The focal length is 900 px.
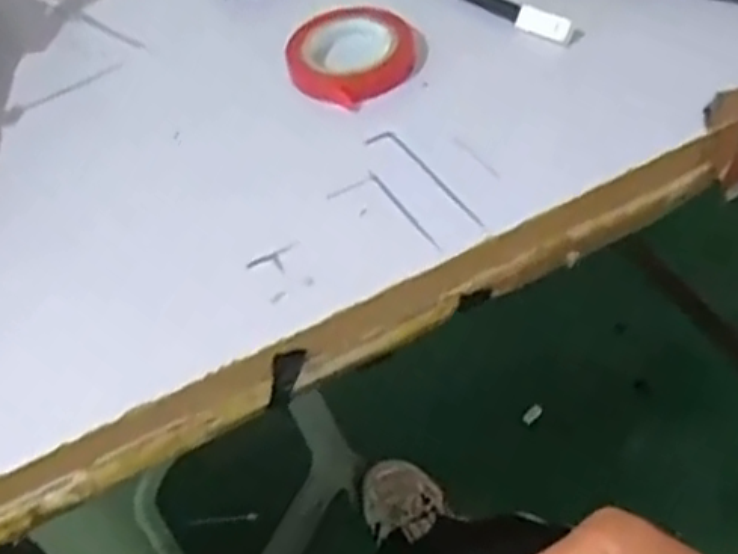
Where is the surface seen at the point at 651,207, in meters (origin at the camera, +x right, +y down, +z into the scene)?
(0.116, -0.029, 0.366)

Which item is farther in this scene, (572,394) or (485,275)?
(572,394)

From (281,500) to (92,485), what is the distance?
847 millimetres

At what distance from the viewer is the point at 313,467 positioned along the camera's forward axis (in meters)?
1.099

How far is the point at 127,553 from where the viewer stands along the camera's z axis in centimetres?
84.6

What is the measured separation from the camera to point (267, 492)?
113.7 cm

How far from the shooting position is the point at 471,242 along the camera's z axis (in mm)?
339

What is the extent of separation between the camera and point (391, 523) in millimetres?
1012

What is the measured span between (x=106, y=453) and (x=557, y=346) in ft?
3.017

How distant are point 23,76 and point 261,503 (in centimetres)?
78.8

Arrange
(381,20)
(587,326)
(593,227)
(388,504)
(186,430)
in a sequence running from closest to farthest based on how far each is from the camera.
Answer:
(186,430)
(593,227)
(381,20)
(388,504)
(587,326)

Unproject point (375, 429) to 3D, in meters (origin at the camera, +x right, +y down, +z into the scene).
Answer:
(0.008, 0.205, 1.210)

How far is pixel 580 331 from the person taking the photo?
1161 mm

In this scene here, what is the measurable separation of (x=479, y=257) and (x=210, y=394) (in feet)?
0.370

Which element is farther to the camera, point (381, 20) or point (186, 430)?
point (381, 20)

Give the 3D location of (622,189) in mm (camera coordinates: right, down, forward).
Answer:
(101, -35, 355)

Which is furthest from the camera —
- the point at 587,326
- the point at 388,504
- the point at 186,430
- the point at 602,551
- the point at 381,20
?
the point at 587,326

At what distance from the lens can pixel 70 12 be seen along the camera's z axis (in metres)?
0.479

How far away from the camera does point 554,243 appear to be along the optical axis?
0.354 metres

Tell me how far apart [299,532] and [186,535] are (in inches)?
5.91

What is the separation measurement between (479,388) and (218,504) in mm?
366

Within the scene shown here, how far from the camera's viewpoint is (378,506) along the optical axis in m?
1.048

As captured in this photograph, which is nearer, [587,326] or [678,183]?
[678,183]
